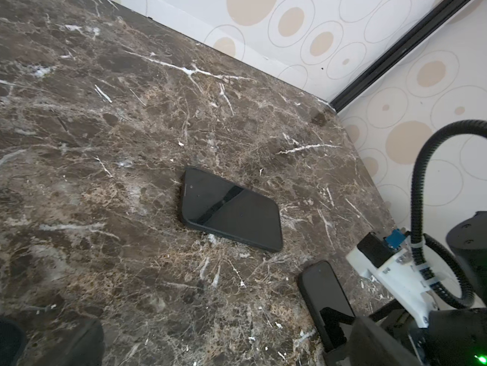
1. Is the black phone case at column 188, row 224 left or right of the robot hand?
left
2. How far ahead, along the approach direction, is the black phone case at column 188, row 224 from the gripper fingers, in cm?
about 16.2 centimetres
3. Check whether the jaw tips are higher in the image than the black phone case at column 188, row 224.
no
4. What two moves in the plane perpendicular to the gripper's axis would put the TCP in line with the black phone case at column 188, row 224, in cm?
left: 3.4 centimetres, down: 6.0 centimetres
